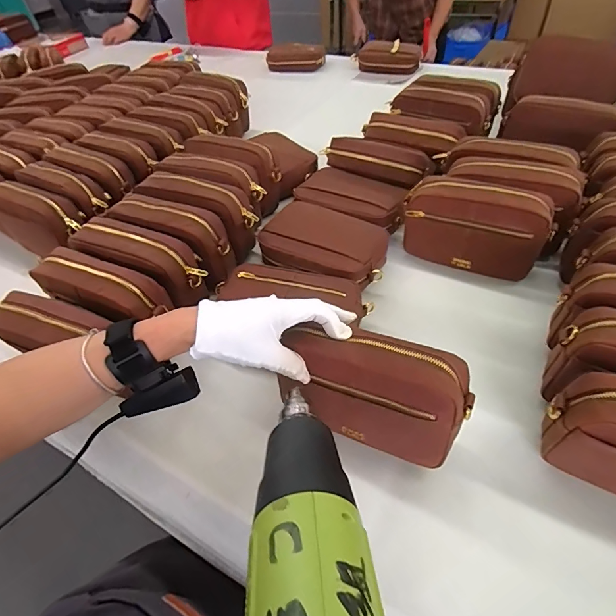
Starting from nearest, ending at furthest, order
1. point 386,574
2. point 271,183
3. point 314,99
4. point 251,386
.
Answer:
point 386,574 → point 251,386 → point 271,183 → point 314,99

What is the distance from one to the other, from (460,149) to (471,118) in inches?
6.20

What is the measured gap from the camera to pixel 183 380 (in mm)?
368

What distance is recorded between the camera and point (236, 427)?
1.525ft

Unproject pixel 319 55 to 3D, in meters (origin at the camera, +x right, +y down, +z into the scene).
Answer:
(0.037, -0.821, 1.248)

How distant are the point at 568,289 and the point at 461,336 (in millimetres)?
133

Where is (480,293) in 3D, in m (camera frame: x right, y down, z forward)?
(0.251, -0.022, 0.559)

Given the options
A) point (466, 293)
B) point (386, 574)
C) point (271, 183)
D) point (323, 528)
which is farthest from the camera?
point (271, 183)

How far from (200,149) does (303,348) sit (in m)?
0.496

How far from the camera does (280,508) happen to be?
0.753 ft

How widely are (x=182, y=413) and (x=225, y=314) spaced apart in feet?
0.644

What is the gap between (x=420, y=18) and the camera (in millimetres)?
1648

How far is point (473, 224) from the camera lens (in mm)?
525

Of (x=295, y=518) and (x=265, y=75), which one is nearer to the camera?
(x=295, y=518)

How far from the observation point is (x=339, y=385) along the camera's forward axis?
37.7 cm

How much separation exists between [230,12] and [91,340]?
1.611 metres

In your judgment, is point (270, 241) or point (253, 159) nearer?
point (270, 241)

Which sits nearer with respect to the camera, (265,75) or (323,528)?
(323,528)

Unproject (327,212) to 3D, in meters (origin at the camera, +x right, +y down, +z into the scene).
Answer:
(0.032, -0.157, 0.635)

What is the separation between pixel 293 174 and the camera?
738 mm

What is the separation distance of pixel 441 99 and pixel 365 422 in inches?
26.08

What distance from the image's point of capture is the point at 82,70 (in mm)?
1070

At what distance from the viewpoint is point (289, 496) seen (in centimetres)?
23.4
